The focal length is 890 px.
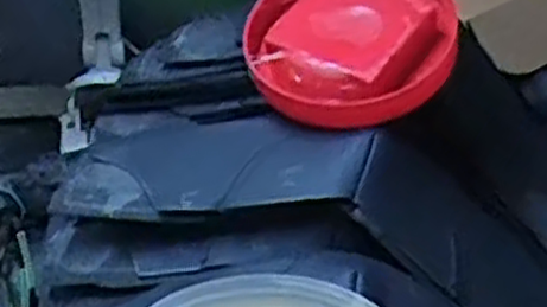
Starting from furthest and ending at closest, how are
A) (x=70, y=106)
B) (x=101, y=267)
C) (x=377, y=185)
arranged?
(x=70, y=106), (x=101, y=267), (x=377, y=185)

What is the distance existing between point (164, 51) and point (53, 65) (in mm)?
362

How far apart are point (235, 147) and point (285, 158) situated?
0.040 m

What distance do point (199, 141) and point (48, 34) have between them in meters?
0.431

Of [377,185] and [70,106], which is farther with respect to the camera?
[70,106]

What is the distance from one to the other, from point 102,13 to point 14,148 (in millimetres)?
152

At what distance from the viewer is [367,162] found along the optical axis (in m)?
0.467

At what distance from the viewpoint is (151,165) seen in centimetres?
52.3

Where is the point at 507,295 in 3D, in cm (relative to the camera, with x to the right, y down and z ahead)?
(13.5, 8.2, 50.6)

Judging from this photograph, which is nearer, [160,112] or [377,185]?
[377,185]

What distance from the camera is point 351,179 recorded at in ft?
1.528

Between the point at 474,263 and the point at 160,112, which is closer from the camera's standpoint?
the point at 474,263

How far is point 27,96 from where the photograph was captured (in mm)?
853

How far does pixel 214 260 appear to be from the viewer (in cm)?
48.8

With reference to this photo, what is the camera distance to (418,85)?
18.34 inches

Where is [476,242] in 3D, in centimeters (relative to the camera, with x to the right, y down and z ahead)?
(11.8, 5.2, 51.2)

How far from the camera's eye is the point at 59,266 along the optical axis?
54.0 cm

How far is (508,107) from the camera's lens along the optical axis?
0.569 m

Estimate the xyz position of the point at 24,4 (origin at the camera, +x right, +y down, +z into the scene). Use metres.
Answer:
(-0.246, -0.148, 0.894)

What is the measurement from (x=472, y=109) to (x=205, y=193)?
6.91 inches

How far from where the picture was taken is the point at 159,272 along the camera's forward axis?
503 mm

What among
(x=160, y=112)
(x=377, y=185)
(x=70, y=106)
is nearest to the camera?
(x=377, y=185)

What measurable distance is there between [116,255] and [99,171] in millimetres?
52
